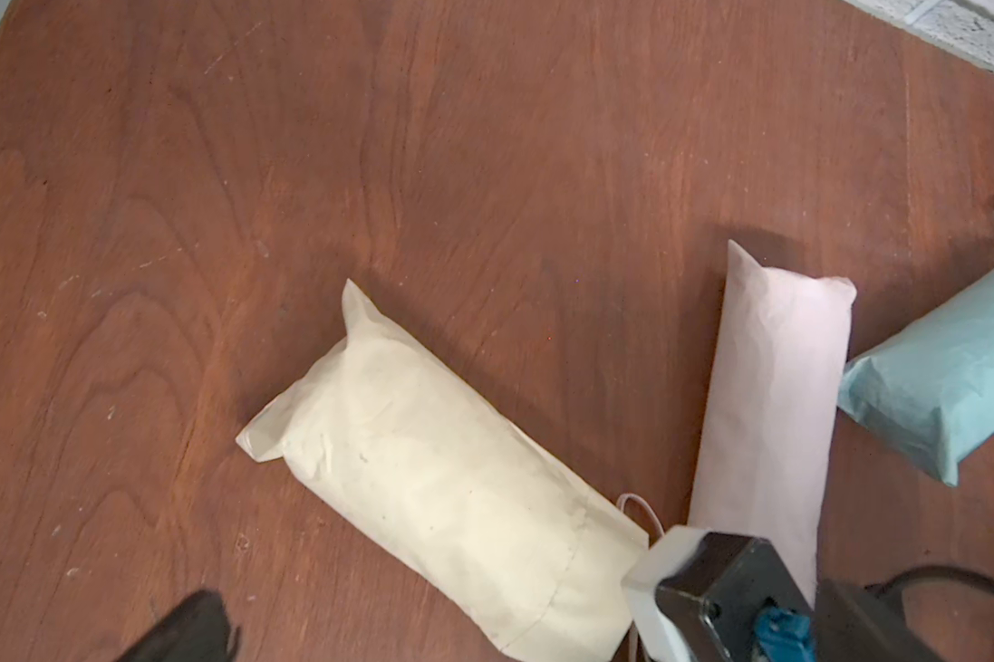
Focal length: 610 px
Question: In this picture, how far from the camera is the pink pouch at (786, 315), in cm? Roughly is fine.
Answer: The estimated depth of the pink pouch at (786, 315) from the camera is 31 cm.

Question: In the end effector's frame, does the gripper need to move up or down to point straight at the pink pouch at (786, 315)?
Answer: For pointing at the pink pouch at (786, 315), the required vertical shift in the gripper's own frame is down.

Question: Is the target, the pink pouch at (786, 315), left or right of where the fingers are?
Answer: With respect to the fingers, the pink pouch at (786, 315) is located on the right.

